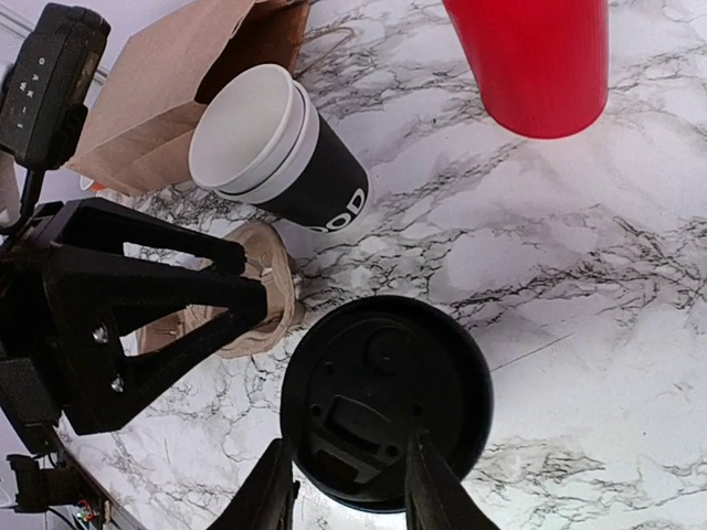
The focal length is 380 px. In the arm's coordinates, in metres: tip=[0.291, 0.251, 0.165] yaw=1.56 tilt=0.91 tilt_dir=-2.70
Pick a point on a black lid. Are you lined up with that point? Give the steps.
Black lid: pixel (387, 369)
Where the gripper would land if lowered vertically: (410, 434)
Gap right in the image ≈ -0.008 m
Gap up in the image ≈ 0.027 m
Image right, in the arm's axes = (cos(yaw), sin(yaw)) = (cos(1.56), sin(1.56)) = (0.011, 1.000)
Image up, in the arm's axes = (-sin(yaw), cos(yaw)) = (-1.000, 0.011)
Move = gap right · image right + gap up · image up = -0.008 · (0.011, 1.000) + 0.027 · (-1.000, 0.011) = (-0.027, -0.008) m
New position = tip + move = (0.291, 0.251) + (-0.027, -0.008) = (0.264, 0.243) m
Distance to move = √((-0.027)² + (-0.008)²) = 0.028 m
Lined up (within 0.02 m)? 0.028 ≥ 0.02, so no
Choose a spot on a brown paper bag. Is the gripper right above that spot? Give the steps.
Brown paper bag: pixel (178, 63)
Where the gripper would land if lowered vertically: (410, 434)
Gap right in the image ≈ -0.215 m
Gap up in the image ≈ 0.325 m
Image right, in the arm's axes = (cos(yaw), sin(yaw)) = (cos(1.56), sin(1.56)) = (0.011, 1.000)
Image up, in the arm's axes = (-sin(yaw), cos(yaw)) = (-1.000, 0.011)
Move = gap right · image right + gap up · image up = -0.215 · (0.011, 1.000) + 0.325 · (-1.000, 0.011) = (-0.327, -0.211) m
New position = tip + move = (0.291, 0.251) + (-0.327, -0.211) = (-0.036, 0.040) m
Distance to move = √((-0.327)² + (-0.211)²) = 0.389 m
Lined up (within 0.02 m)? 0.389 ≥ 0.02, so no
